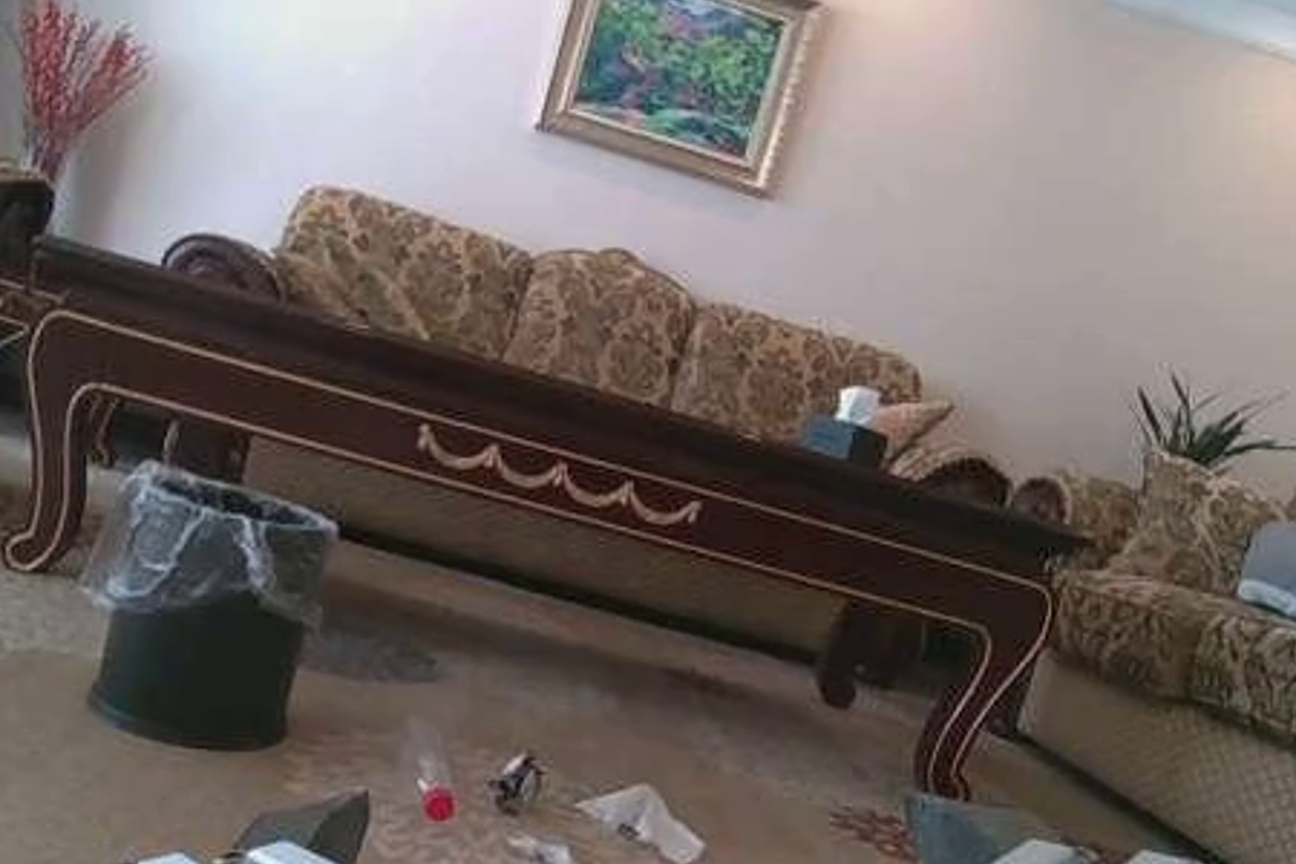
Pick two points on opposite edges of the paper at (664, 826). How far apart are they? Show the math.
Physical size ≈ 12.6 cm
Endpoints: (612, 796), (704, 849)
Apparent size = √((704 - 612)² + (849 - 796)²) = 106 px
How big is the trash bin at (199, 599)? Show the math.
Physical size ≈ 31.0 cm
Endpoints: (160, 738), (231, 488)
Apparent size = √((231 - 160)² + (738 - 488)²) = 260 px
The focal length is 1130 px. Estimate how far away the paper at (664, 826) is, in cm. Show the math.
Depth = focal length · physical size / apparent size = 1130 · 12.6 / 106 = 134.3 cm
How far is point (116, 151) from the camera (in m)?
3.605
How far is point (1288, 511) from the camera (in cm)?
268.5
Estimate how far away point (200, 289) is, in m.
1.635
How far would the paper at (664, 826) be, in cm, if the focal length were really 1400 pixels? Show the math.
Depth = focal length · physical size / apparent size = 1400 · 12.6 / 106 = 166.4 cm
